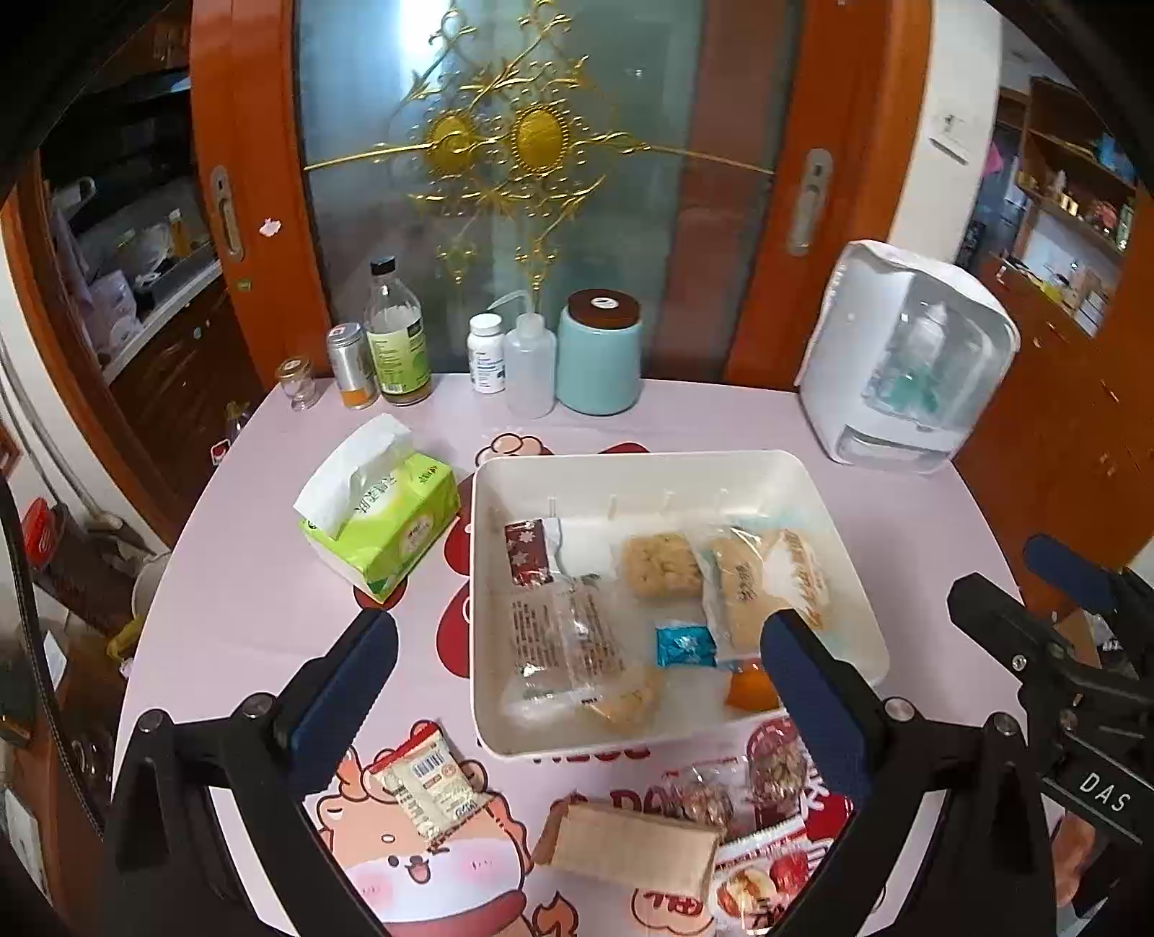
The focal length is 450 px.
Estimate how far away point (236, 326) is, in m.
1.179
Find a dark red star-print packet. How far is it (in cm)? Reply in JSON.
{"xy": [531, 552], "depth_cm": 39.9}
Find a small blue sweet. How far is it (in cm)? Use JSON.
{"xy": [686, 646], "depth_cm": 34.2}
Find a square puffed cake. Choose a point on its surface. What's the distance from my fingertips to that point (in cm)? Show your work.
Where the fingertips would meet: at (572, 603), depth ≈ 13.1 cm
Square puffed cake: at (661, 566), depth ≈ 38.1 cm
Ahead = object depth - fingertip depth = 38.1 - 13.1 = 25.0 cm
Right of the fingertips ≈ 7.7 cm
Down from the fingertips ≈ 3.4 cm
Total distance = √(ahead² + right² + down²) = √(25.0² + 7.7² + 3.4²) = 26.4 cm
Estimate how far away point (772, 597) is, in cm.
32.2
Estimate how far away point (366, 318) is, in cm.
45.6
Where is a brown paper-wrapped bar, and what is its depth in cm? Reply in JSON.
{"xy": [635, 851], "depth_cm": 22.2}
